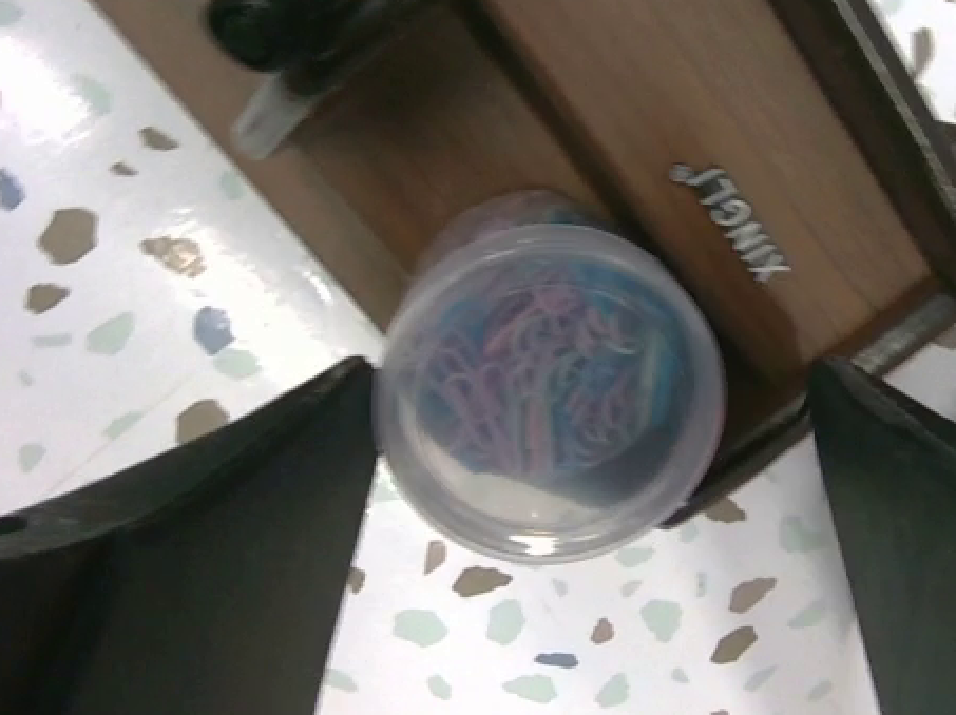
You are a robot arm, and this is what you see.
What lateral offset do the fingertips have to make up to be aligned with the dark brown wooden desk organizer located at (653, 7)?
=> right: 1.0 cm
